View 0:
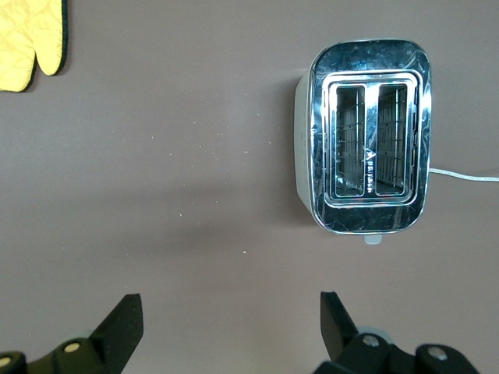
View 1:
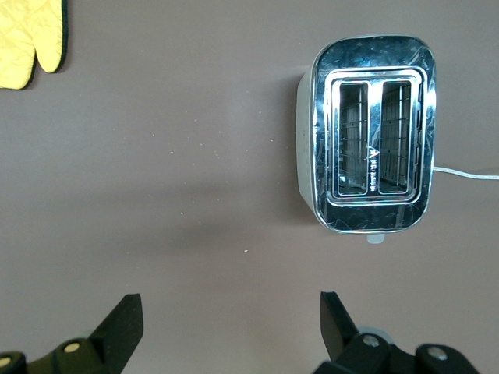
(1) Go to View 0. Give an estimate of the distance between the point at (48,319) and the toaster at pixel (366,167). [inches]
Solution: 27.2
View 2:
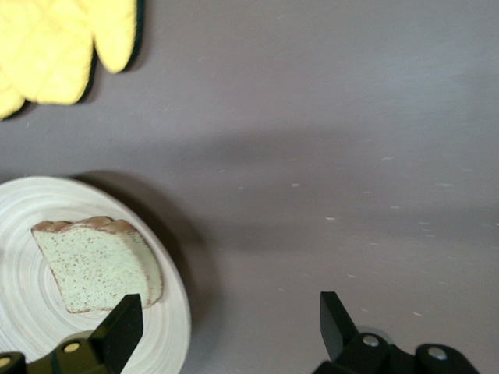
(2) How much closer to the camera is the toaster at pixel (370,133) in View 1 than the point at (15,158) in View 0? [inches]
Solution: 8.0
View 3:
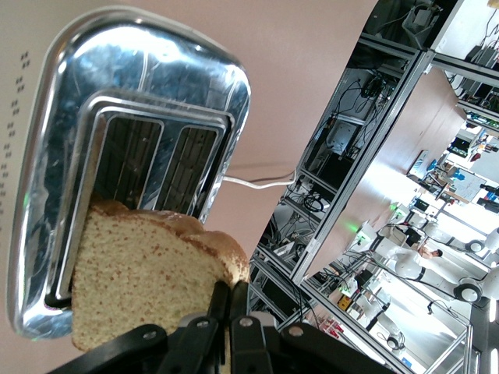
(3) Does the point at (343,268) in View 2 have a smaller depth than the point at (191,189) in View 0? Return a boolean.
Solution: True
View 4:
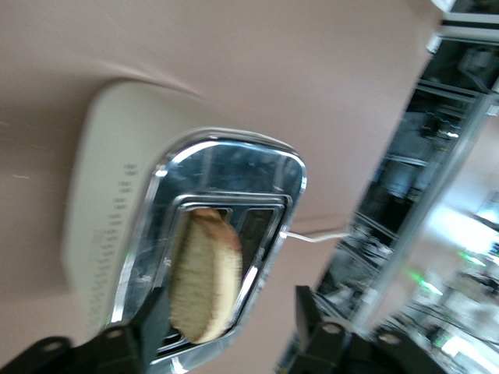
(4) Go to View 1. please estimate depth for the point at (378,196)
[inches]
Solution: 15.1
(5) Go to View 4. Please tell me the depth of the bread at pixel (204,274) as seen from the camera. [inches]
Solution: 8.6
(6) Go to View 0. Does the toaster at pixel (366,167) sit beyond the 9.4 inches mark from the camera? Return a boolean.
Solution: True
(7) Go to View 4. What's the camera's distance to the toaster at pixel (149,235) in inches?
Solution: 7.7
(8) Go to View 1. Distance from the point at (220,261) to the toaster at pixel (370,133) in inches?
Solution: 14.6
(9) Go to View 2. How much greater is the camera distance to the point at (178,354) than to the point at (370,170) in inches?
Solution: 2.3
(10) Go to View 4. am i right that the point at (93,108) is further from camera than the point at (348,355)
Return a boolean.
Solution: True
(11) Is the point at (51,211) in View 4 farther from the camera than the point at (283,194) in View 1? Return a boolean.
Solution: False
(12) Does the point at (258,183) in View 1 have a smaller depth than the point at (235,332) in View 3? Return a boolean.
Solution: False
